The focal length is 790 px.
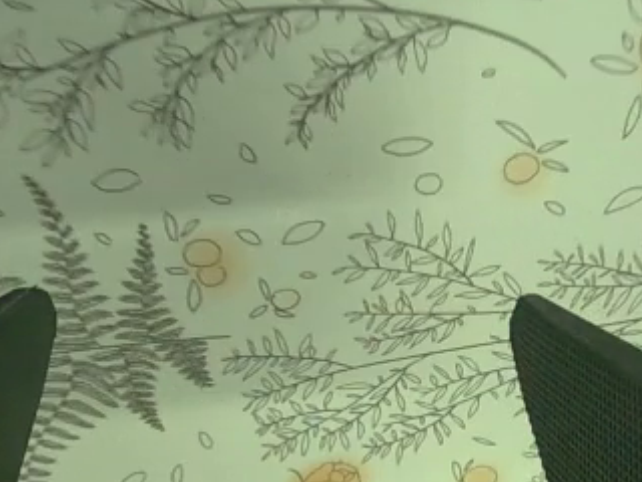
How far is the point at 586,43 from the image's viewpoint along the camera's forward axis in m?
0.176

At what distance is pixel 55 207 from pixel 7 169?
0.54 inches

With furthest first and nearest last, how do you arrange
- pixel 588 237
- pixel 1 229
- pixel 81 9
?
pixel 588 237, pixel 1 229, pixel 81 9

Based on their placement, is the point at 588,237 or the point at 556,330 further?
the point at 588,237

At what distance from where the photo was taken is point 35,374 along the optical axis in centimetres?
14.1

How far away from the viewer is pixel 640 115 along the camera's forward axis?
0.186 m

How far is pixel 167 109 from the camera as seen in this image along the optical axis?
6.73 inches

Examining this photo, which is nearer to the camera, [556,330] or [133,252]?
[556,330]

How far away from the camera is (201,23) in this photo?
16.3 centimetres

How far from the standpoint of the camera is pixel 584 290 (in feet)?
0.681

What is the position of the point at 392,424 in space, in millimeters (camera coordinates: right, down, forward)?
(19, 51, 221)

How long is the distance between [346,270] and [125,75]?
2.78 inches

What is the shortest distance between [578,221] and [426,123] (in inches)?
1.91

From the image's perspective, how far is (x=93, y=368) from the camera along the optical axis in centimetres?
20.0

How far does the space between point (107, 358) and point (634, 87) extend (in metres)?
0.143

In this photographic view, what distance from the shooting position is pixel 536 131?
0.606 ft

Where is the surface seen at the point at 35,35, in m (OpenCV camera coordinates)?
(-0.060, -0.043, 0.160)

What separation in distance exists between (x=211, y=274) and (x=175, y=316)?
0.015 meters

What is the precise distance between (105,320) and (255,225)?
4.5cm

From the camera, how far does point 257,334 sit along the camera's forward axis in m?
0.201

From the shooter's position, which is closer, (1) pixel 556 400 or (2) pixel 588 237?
(1) pixel 556 400

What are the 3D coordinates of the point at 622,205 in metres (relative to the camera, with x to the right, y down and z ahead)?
(0.074, -0.009, 0.197)

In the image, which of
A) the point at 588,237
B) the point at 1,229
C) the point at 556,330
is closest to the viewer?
the point at 556,330
